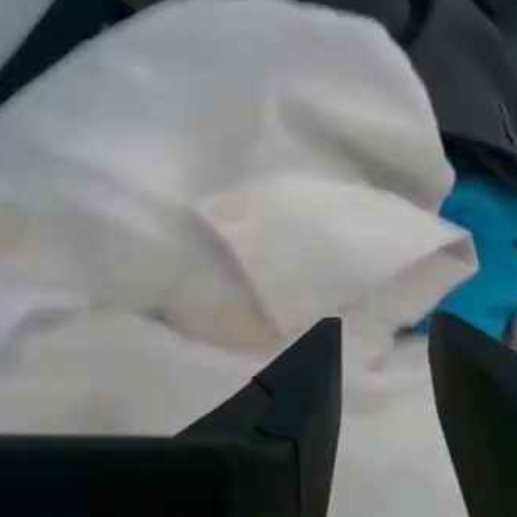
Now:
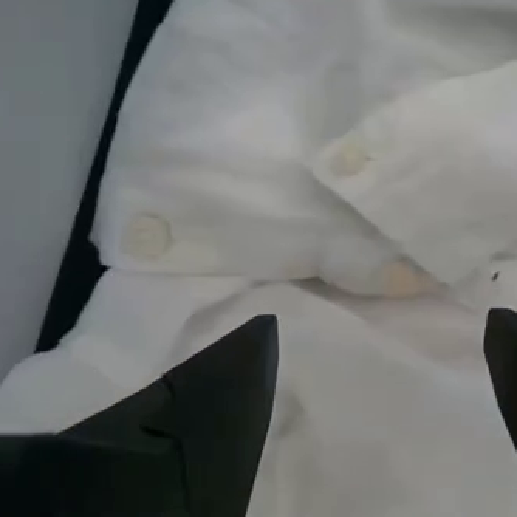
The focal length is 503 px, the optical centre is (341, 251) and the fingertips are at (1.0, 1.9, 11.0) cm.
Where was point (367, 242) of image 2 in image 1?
[222, 284]
